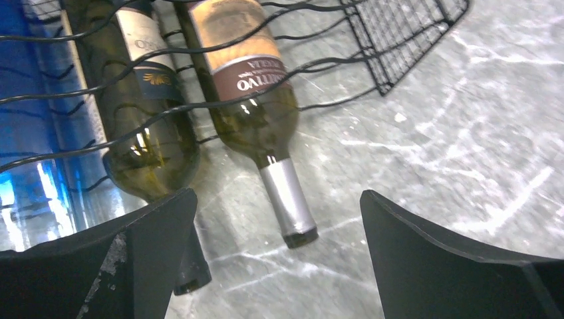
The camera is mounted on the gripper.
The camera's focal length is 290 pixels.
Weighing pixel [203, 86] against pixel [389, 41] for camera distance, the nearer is pixel [203, 86].
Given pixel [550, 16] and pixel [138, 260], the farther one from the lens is pixel [550, 16].
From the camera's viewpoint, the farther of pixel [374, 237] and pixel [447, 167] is pixel [447, 167].
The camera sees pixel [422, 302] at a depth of 8.0 cm.
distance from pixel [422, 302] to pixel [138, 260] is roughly 8.8 cm
